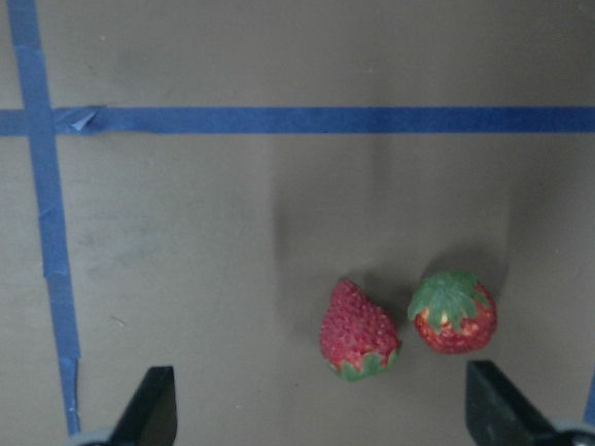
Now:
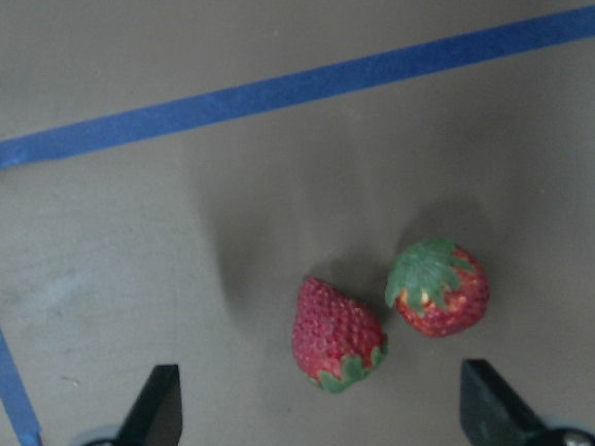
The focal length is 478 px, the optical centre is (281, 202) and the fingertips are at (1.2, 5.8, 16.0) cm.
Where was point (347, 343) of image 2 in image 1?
[372, 343]
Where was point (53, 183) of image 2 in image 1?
[147, 153]
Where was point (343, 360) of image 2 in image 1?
[365, 356]
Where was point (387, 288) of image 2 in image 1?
[411, 304]
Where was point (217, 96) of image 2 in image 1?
[307, 112]
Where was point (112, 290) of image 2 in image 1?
[174, 253]
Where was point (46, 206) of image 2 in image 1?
[137, 170]
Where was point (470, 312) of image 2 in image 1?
[479, 339]
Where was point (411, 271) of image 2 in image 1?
[436, 294]
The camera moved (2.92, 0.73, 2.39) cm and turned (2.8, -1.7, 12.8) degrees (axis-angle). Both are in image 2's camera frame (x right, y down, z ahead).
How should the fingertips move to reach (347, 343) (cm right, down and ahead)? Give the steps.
Match in image 1: (372, 343)
Lens distortion: small
Corrected for the turn = (372, 343) rotated by (-2.8, 1.7, -12.8) degrees = (420, 344)
Disparity in x = 420 − 347 = 73 px
Pixels from centre = 420 − 281 = 139 px
Depth = (focal length × move right − pixels from centre × move ahead) ÷ disparity = (478 × 2.92 − 139 × 2.39) ÷ 73 = (1395.76 − 332.21) ÷ 73 = 1063.55 ÷ 73 = 14.6 cm
Right of the camera = (x − centre x) × depth ÷ focal length = (347 − 281) × 14.6 ÷ 478 = 2.0 cm
Down from the camera = (y − centre y) × depth ÷ focal length = (343 − 202) × 14.6 ÷ 478 = 4.3 cm
Offset = (right, down, depth) − fingertips = (2.0, 4.3, 14.6) − (1.2, 5.8, 16.0) = (0.8, -1.5, -1.4) cm
Would the fingertips close on that exact spot? maybe
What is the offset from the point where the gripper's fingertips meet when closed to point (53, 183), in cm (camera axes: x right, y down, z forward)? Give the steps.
Match in image 1: (147, 153)
Lens distortion: small
Corrected for the turn = (147, 153) rotated by (-2.8, 1.7, -12.8) degrees = (158, 206)
Disparity in x = 158 − 53 = 105 px
Pixels from centre = 158 − 281 = -123 px
Depth = (focal length × move right − pixels from centre × move ahead) ÷ disparity = (478 × 2.92 − (-123) × 2.39) ÷ 105 = (1395.76 − (-293.97)) ÷ 105 = 1689.73 ÷ 105 = 16.1 cm
Right of the camera = (x − centre x) × depth ÷ focal length = (53 − 281) × 16.1 ÷ 478 = -7.7 cm
Down from the camera = (y − centre y) × depth ÷ focal length = (183 − 202) × 16.1 ÷ 478 = -0.6 cm
Offset = (right, down, depth) − fingertips = (-7.7, -0.6, 16.1) − (1.2, 5.8, 16.0) = (-8.9, -6.4, 0.1) cm
Would the fingertips close on that exact spot? no
